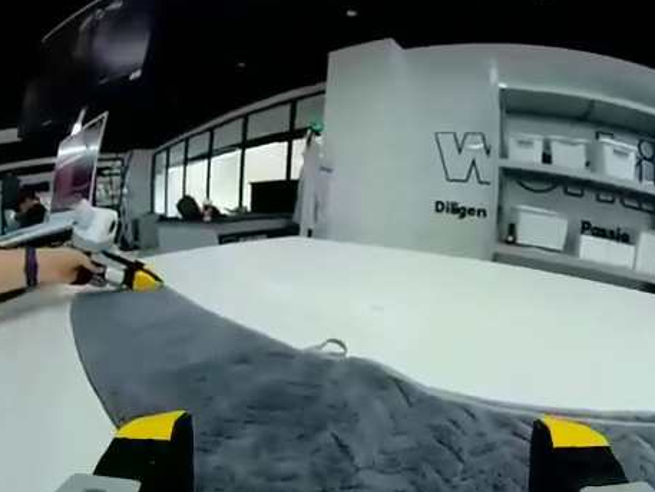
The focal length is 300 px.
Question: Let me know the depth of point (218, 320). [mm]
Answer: about 324 millimeters

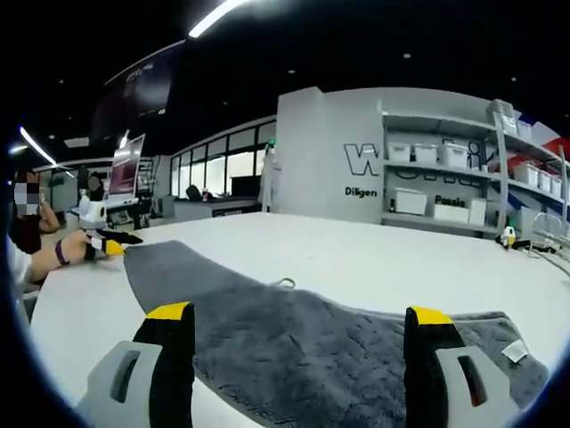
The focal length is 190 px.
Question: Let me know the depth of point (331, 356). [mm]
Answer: about 138 millimeters

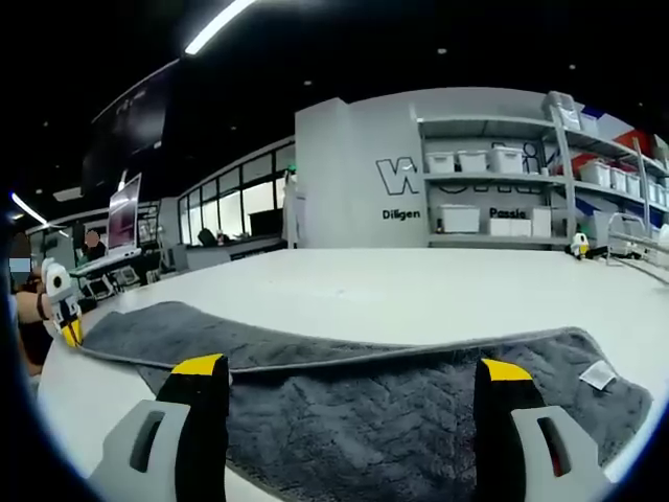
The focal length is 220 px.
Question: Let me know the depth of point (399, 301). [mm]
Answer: about 355 millimeters

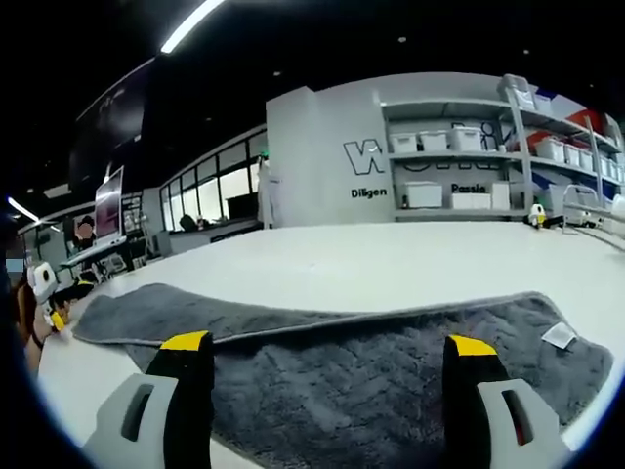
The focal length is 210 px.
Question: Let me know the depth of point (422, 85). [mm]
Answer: about 1887 millimeters

